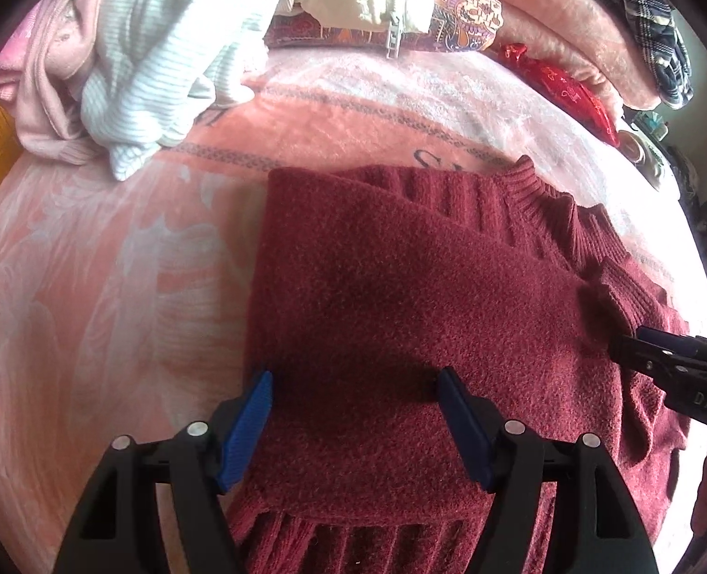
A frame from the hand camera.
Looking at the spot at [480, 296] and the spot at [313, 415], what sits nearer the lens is the spot at [313, 415].
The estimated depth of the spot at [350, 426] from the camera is 10.7 centimeters.
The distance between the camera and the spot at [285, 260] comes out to 13.4 centimeters.
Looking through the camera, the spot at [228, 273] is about 15.3 centimeters away.
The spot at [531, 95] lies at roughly 33.3 centimeters from the camera.
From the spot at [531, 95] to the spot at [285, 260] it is 49.7 centimeters.
